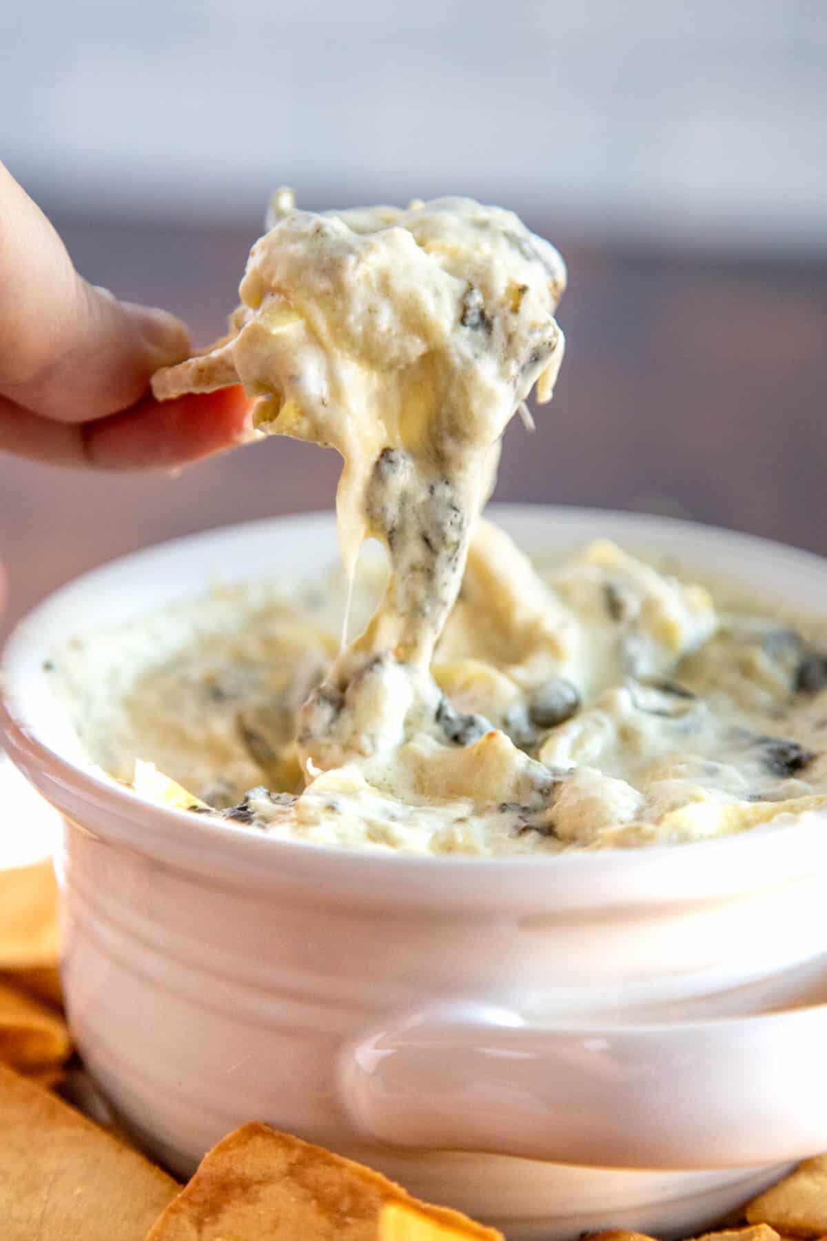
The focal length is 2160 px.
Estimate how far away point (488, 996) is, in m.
0.27
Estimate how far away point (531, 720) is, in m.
0.34
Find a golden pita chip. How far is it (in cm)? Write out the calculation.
Position in the image: (198, 371)
Endpoints: (153, 392), (232, 355)
Span in the image = sqrt((232 - 153)^2 + (392 - 355)^2) = 87 px
True span ≈ 1.3 cm
Depth = focal length * true span / span in the image = 2160 * 1.3 / 87 = 32.3 cm
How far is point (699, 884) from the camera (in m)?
0.27
